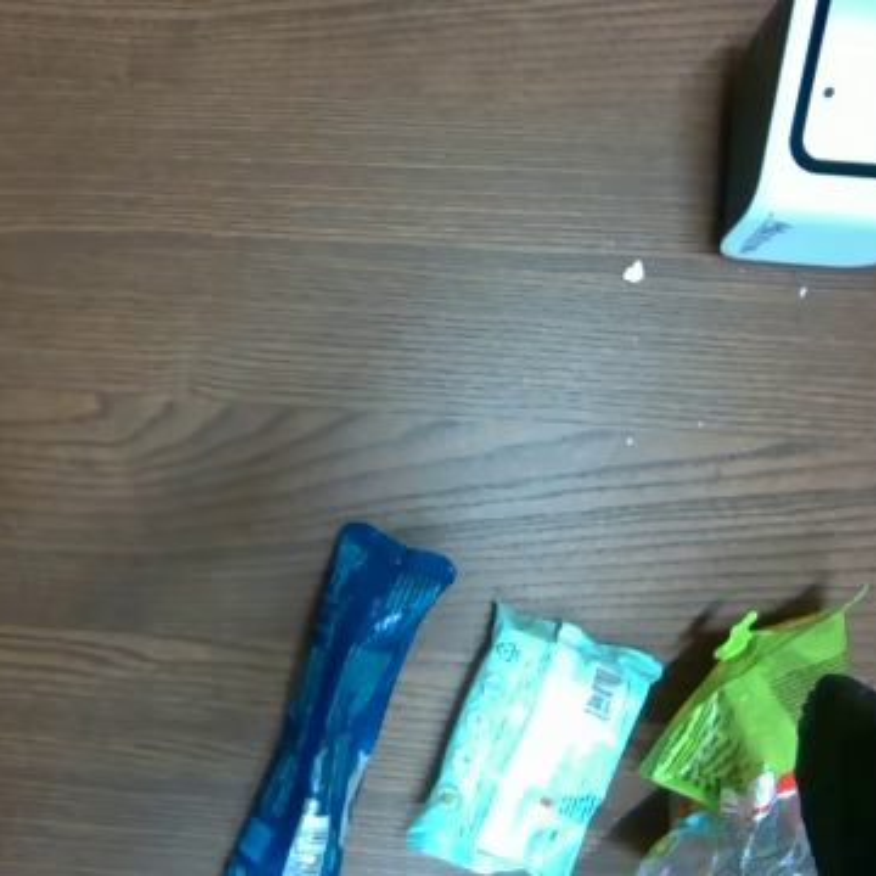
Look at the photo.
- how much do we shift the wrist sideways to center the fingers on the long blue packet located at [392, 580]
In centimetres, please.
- 1.0 centimetres right or so.
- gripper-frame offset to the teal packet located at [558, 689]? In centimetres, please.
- It's 8.9 centimetres right, 19.8 centimetres down and 21.3 centimetres forward in the gripper's frame.
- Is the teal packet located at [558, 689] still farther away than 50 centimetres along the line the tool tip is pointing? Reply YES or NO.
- NO
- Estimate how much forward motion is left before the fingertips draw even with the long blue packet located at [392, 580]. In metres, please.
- The long blue packet located at [392, 580]: 0.239 metres.
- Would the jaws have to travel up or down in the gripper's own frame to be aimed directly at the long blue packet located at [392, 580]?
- Go down.
